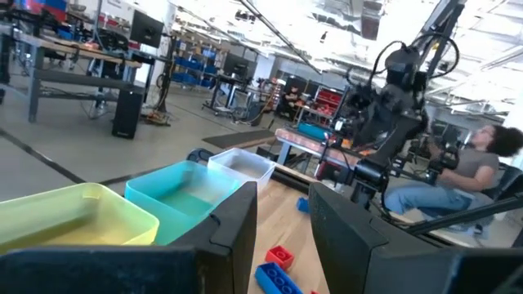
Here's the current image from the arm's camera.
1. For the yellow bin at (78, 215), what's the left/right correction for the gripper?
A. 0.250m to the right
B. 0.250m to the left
B. 0.250m to the left
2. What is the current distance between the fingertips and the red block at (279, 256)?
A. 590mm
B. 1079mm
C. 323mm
C. 323mm
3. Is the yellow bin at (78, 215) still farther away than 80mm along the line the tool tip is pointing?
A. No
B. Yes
B. Yes
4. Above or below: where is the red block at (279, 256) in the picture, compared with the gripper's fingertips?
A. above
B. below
B. below
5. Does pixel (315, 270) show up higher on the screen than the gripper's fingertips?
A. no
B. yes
A. no
